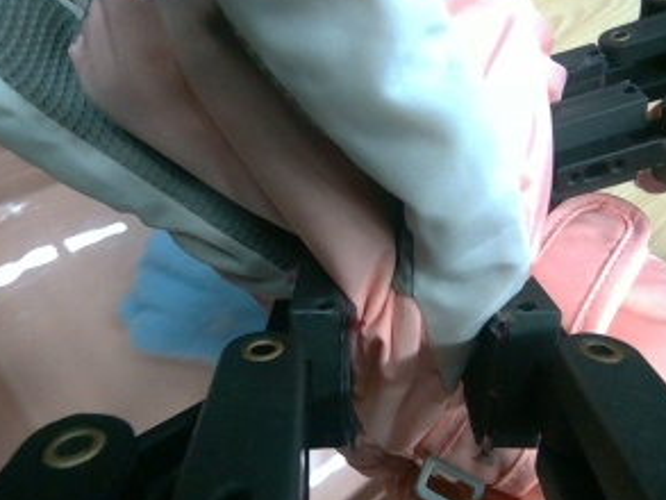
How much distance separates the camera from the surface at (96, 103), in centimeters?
7.9 centimeters.
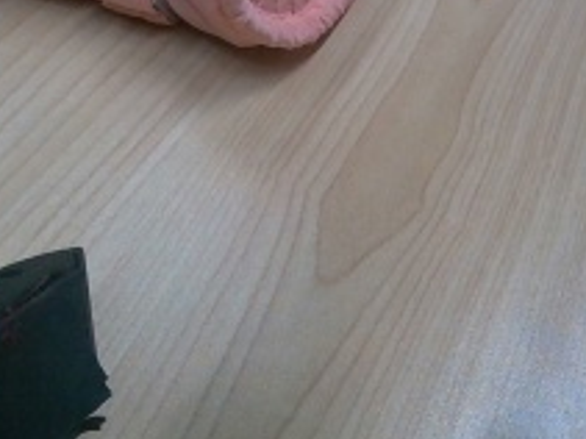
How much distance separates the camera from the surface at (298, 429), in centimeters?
11.2 centimeters.
